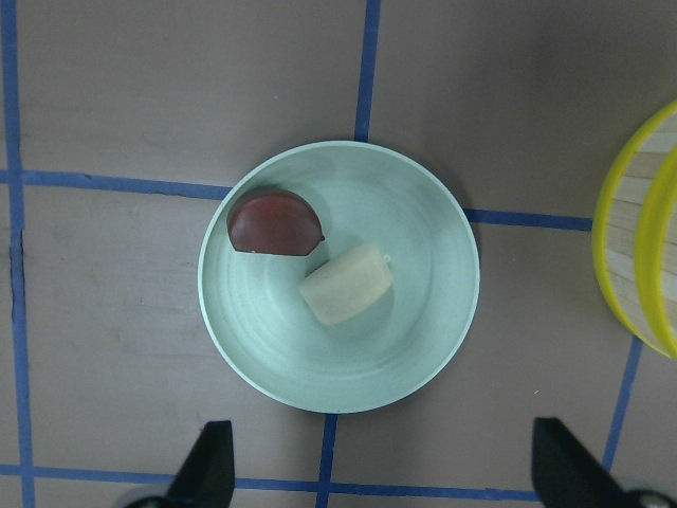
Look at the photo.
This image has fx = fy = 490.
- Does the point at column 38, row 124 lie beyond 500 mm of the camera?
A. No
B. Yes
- A. No
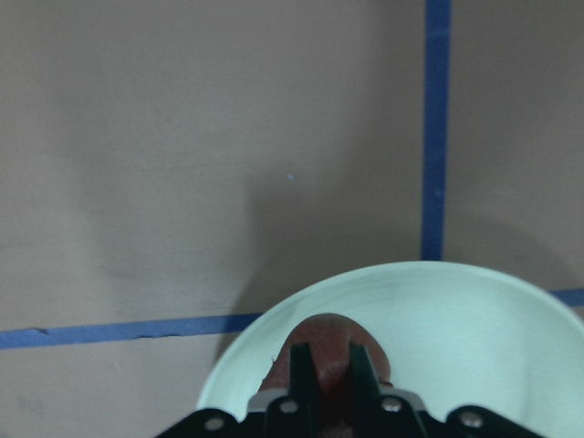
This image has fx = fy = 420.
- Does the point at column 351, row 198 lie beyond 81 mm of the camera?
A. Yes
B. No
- A. Yes
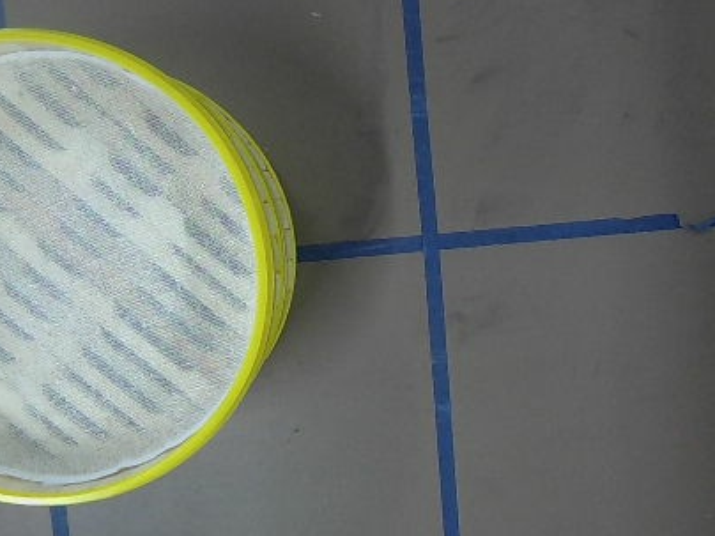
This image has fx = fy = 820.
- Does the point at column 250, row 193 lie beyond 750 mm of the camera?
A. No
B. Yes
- A. No
